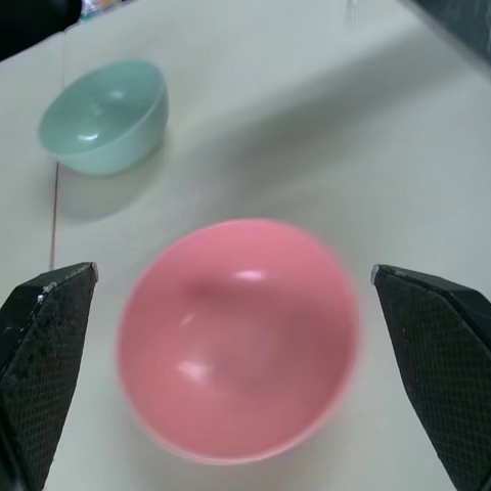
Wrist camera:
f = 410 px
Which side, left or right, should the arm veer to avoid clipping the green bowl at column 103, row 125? right
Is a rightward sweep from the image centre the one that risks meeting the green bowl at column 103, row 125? no
